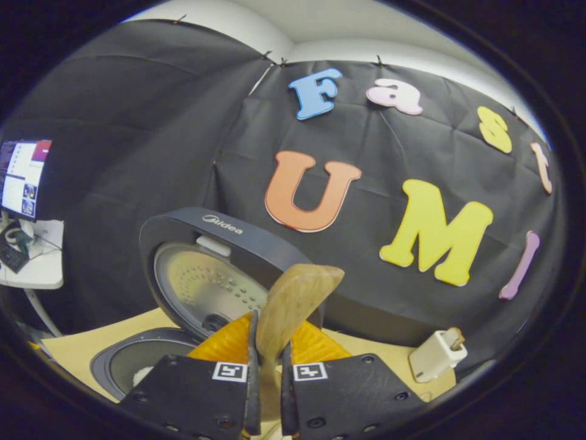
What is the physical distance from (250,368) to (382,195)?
0.609 meters

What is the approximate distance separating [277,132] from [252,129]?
0.300 ft

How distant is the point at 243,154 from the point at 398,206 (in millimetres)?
527

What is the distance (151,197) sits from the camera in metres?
0.635

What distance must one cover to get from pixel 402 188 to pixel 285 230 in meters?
0.401

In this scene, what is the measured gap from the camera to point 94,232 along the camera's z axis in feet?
1.773

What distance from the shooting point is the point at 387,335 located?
1.767 feet

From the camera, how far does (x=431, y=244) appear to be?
1.687 ft

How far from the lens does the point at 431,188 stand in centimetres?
51.9

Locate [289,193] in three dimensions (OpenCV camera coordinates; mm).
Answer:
(-9, -96, 632)

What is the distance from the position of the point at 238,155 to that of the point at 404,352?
3.240 feet

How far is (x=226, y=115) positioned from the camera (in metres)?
0.651

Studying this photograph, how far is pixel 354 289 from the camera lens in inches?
23.11

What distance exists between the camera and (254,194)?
0.641 meters

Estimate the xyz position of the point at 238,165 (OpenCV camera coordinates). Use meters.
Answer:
(-0.173, -0.210, 0.635)

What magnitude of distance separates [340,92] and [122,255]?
1119mm

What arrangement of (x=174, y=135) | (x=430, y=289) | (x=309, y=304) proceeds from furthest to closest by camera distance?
(x=174, y=135), (x=430, y=289), (x=309, y=304)

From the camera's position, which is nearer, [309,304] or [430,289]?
[309,304]

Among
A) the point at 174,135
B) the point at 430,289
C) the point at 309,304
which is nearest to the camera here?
the point at 309,304

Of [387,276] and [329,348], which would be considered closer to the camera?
[329,348]

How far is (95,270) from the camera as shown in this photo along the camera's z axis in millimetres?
543

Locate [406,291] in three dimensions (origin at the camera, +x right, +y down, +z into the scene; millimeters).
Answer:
(368, 239, 530)

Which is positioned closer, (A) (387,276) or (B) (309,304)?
(B) (309,304)
